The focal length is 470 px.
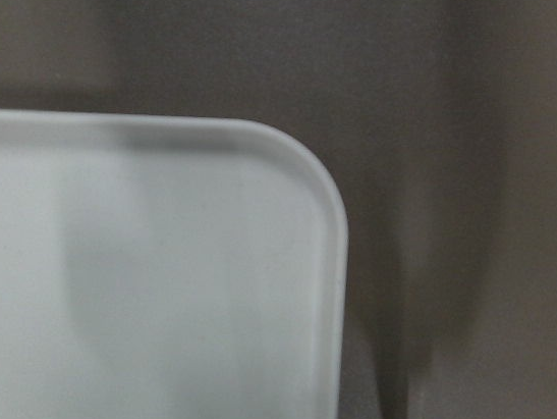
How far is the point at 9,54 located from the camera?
146 mm

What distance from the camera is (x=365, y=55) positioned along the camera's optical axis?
0.145 meters

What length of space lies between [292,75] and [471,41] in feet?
0.187

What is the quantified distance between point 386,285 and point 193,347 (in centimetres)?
6.7

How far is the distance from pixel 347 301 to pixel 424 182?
46mm

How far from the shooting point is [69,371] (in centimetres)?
15.9

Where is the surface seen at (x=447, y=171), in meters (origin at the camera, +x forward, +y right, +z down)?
(0.150, 0.054, -0.012)

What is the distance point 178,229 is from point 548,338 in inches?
5.09

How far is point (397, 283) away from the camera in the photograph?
0.155 meters

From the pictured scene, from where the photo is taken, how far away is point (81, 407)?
0.527 ft

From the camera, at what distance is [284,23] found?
14.4 centimetres

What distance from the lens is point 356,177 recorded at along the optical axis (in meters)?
0.150

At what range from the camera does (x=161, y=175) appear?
5.92 inches

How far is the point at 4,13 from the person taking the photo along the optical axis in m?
0.144

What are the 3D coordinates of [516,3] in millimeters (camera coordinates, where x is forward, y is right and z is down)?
(143, 74, -64)

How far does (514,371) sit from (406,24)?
0.396ft

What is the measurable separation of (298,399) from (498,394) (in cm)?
6.9

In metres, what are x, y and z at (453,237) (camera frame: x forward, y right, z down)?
(0.153, 0.057, 0.009)
